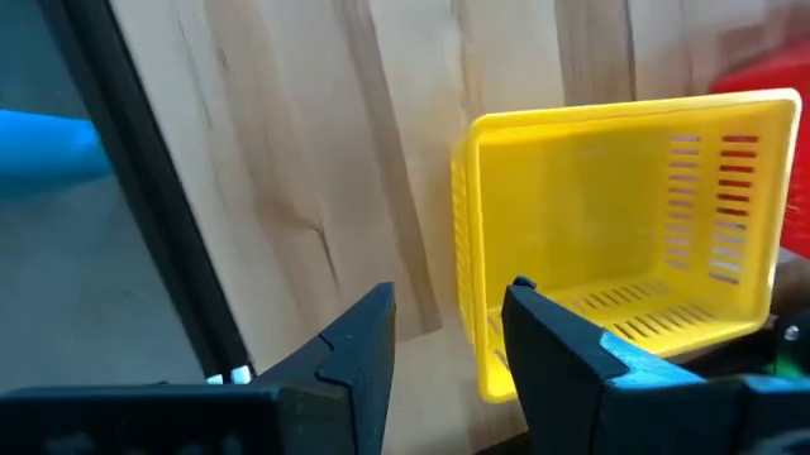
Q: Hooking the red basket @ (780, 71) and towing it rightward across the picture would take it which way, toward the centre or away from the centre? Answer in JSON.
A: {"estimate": "away from the centre"}
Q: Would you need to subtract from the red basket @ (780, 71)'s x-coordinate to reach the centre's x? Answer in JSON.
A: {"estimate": "yes"}
